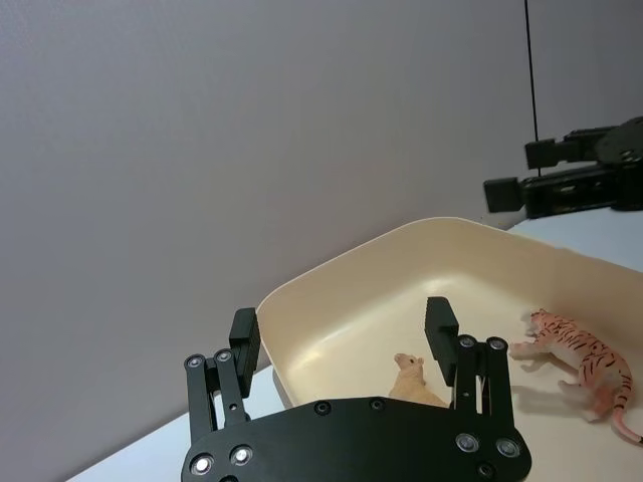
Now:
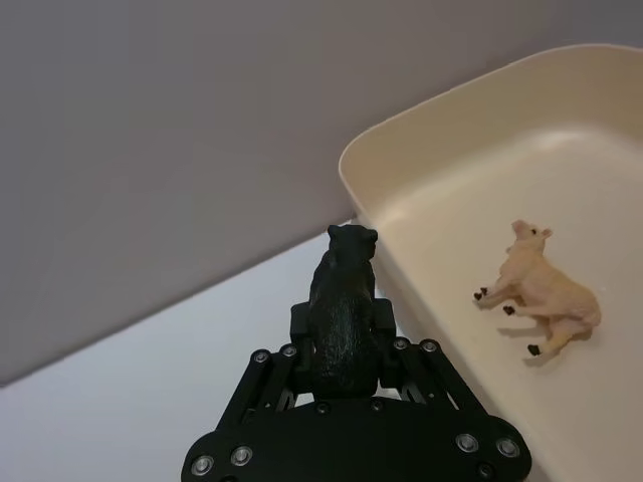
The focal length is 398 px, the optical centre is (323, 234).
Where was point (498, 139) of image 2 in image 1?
[392, 286]
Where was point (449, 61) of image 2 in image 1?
[340, 231]
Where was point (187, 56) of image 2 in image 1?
[128, 242]
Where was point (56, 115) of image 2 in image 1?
[12, 293]
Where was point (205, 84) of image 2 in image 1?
[142, 262]
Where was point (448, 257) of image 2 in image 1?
[352, 391]
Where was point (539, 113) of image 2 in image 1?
[420, 264]
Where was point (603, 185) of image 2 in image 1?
[471, 318]
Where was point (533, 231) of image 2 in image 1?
[411, 361]
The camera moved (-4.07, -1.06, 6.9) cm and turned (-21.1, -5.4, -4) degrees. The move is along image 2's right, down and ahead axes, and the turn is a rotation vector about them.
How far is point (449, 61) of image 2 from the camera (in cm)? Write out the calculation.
Same point in image 1: (340, 231)
Lens distortion: small
With the camera's turn undone = (340, 231) rotated by (21.1, 5.4, 4) degrees = (387, 79)
Shift in x = 387 - 449 = -62 px
Pixels from centre = 387 - 323 = 64 px
Depth = (focal length × move right - pixels from centre × move ahead) / shift = (398 × (-4.07) - 64 × 6.9) / (-62) = (-1619.86 - 441.6) / (-62) = -2061.46 / (-62) = 33.2 cm
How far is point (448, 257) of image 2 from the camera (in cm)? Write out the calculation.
Same point in image 1: (352, 391)
Lens distortion: small
With the camera's turn undone = (352, 391) rotated by (21.1, 5.4, 4) degrees = (382, 240)
Shift in x = 382 - 448 = -66 px
Pixels from centre = 382 - 323 = 59 px
Depth = (focal length × move right - pixels from centre × move ahead) / shift = (398 × (-4.07) - 59 × 6.9) / (-66) = (-1619.86 - 407.1) / (-66) = -2026.96 / (-66) = 30.7 cm
